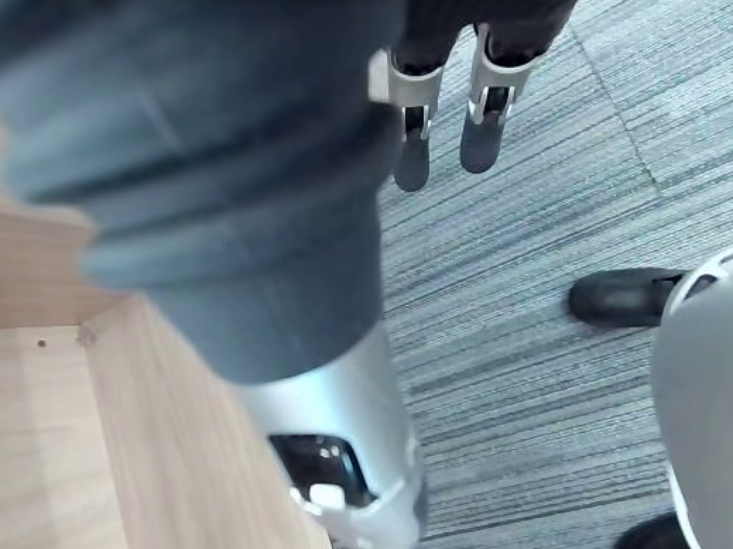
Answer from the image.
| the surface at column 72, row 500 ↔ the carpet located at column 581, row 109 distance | 0.934 meters. |
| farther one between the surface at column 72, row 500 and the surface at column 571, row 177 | The surface at column 72, row 500. |
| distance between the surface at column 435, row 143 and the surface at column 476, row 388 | 0.346 meters. |
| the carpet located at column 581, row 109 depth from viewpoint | 0.556 meters. |
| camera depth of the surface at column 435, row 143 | 0.620 meters. |
